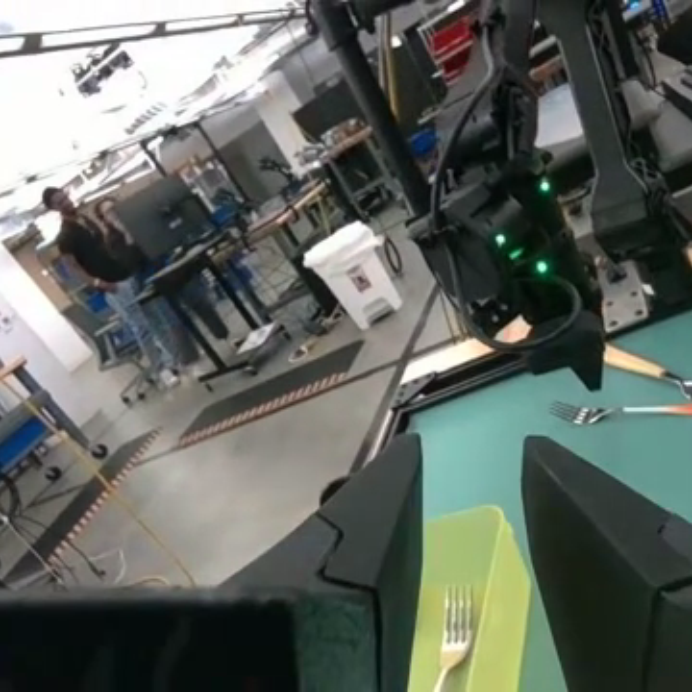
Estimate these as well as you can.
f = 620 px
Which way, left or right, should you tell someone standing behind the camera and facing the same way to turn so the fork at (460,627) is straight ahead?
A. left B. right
B
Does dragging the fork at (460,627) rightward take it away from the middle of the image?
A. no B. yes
B
